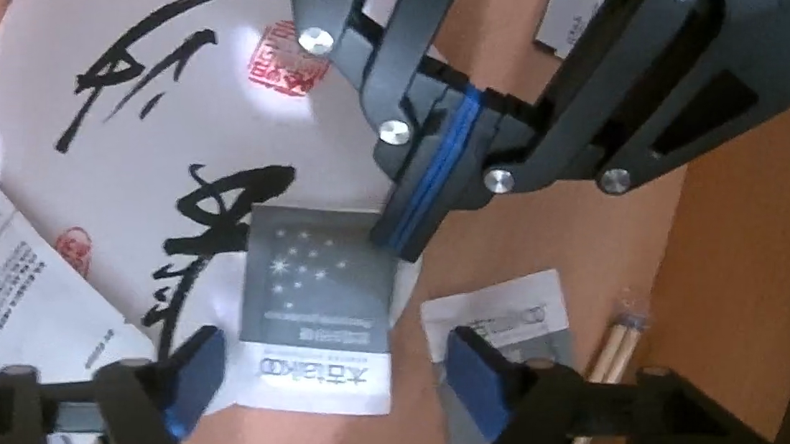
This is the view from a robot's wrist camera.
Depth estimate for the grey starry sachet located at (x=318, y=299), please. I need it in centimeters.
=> About 18.1cm from the camera.
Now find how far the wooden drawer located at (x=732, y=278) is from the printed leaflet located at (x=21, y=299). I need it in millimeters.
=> About 248mm, straight-line.
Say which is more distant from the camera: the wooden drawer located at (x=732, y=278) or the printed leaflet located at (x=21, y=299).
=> It's the printed leaflet.
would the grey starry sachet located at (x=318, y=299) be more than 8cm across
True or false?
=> false
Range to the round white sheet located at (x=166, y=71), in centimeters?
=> Somewhere near 20.0cm.
